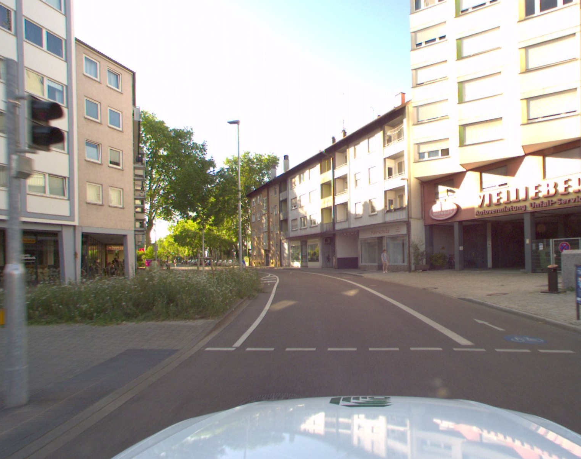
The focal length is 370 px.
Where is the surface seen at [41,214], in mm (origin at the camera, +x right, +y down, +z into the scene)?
(-13859, -764, 24213)

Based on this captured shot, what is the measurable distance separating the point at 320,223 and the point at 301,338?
116 feet

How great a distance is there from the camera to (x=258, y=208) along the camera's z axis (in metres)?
65.8

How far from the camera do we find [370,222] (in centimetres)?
3317

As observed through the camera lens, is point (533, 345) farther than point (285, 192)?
No

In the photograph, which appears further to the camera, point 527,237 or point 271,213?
point 271,213

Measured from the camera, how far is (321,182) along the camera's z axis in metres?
42.8

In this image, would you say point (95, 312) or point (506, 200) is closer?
point (95, 312)

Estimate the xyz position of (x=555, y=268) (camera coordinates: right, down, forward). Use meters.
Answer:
(8.76, 1.25, 10.91)

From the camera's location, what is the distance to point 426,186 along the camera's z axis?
92.0 ft

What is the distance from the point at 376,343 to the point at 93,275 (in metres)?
32.8

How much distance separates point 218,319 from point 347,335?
328cm

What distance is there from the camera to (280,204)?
55400mm

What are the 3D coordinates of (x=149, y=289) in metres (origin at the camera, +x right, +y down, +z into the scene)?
(-3.58, 1.59, 10.42)

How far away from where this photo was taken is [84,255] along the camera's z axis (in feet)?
99.4

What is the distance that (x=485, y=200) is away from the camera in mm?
22589

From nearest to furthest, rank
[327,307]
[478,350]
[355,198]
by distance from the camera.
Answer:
[478,350], [327,307], [355,198]

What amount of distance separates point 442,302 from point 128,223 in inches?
980

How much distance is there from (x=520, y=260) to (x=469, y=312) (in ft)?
70.3

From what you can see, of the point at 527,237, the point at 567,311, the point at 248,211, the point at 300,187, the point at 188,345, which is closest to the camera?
the point at 188,345

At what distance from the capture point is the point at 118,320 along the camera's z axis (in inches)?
371

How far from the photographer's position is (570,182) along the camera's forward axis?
17.5 metres

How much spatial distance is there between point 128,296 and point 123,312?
1.72 ft
